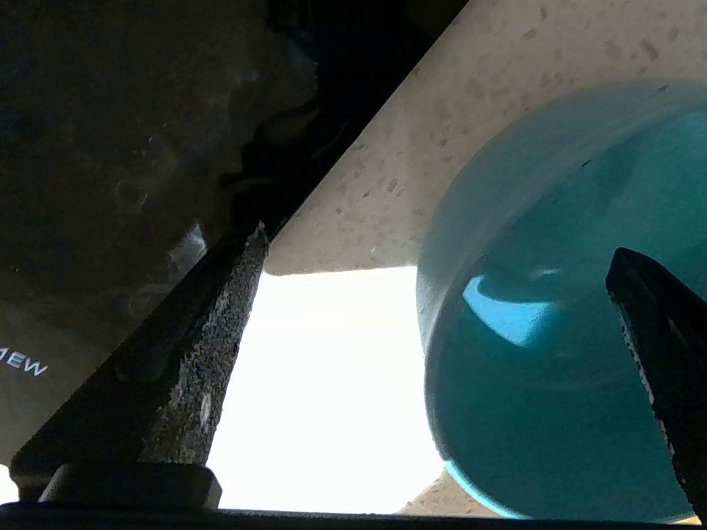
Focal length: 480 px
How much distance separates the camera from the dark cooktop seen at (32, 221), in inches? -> The dark cooktop seen at (32, 221) sits about 5.0 inches away.
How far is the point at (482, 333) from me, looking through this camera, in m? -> It's roughly 0.149 metres from the lens.
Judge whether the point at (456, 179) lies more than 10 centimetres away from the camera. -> Yes.
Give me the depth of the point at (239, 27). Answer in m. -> It's about 0.111 metres away.
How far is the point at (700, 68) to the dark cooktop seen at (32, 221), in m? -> Best guess: 0.181 metres.
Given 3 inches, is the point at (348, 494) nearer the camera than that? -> No.
